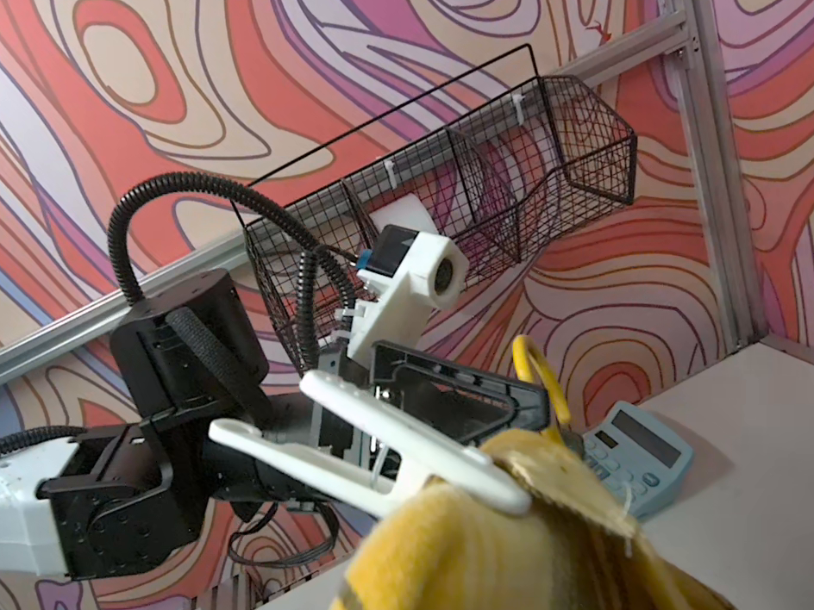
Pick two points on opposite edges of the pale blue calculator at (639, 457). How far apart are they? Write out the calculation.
Actual span ≈ 10.9 cm
Edges: (604, 420), (674, 494)
Apparent span = √((674 - 604)² + (494 - 420)²) = 102 px
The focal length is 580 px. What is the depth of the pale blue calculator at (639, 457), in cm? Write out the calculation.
Distance from the camera = focal length · actual span / apparent span = 580 · 10.9 / 102 = 62.0 cm
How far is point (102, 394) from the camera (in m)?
0.663
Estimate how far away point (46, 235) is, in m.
0.612
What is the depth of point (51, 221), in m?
0.609
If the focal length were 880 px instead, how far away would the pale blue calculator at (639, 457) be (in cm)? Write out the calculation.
Distance from the camera = focal length · actual span / apparent span = 880 · 10.9 / 102 = 94.0 cm
